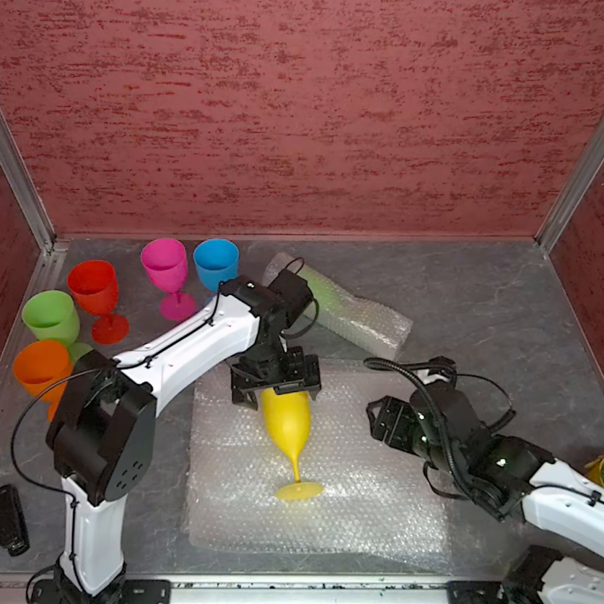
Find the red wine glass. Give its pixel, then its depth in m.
(94, 287), 0.915 m
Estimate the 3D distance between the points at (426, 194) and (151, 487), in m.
0.817
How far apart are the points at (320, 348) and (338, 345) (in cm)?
3.9
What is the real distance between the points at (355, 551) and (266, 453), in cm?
20.0
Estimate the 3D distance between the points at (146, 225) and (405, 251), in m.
0.612
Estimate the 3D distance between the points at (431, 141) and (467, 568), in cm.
76.7
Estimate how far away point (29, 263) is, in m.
1.207
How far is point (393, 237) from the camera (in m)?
1.268
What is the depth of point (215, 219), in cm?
122.1
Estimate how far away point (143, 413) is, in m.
0.481
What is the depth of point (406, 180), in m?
1.124
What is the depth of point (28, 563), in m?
0.799
